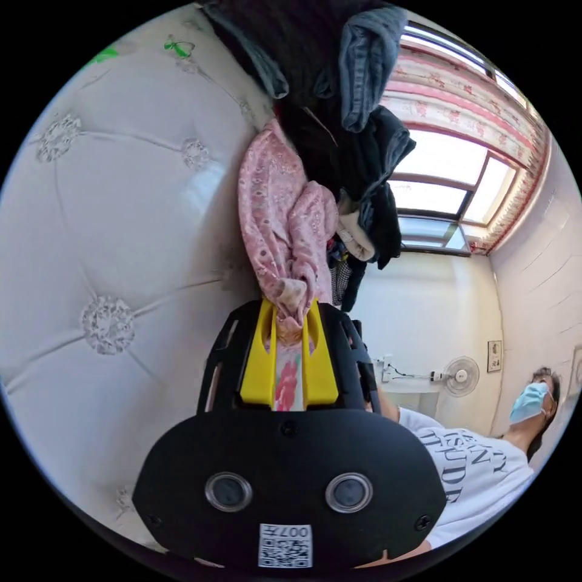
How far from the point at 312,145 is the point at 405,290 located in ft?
7.491

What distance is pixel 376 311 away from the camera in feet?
6.909

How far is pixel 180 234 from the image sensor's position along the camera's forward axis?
0.114 meters

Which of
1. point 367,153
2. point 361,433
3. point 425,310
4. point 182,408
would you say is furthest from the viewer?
point 425,310

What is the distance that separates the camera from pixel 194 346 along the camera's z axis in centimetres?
13.2

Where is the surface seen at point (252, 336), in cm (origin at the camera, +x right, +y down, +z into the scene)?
(-2.1, 2.1, 8.7)

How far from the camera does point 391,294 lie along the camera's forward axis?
2.095m

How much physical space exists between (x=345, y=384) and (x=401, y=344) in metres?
2.320

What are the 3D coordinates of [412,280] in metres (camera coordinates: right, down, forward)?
(1.649, -0.213, 2.028)

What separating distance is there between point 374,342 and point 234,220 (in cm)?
222.8

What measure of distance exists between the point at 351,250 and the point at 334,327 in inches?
28.51

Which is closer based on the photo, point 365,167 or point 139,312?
point 139,312

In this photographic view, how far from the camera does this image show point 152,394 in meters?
0.087

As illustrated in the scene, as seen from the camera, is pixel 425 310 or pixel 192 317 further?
pixel 425 310

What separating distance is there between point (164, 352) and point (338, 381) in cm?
12.2

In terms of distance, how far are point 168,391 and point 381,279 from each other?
2.489 metres

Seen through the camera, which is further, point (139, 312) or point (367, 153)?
point (367, 153)

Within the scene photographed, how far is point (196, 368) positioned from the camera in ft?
0.432

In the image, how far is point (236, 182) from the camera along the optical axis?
0.563 feet

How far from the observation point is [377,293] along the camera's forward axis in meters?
2.160

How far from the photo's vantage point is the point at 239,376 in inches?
2.66

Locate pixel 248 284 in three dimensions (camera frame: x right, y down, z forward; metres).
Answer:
(-0.056, -0.016, 0.211)

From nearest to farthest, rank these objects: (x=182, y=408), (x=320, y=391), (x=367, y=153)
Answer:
1. (x=320, y=391)
2. (x=182, y=408)
3. (x=367, y=153)
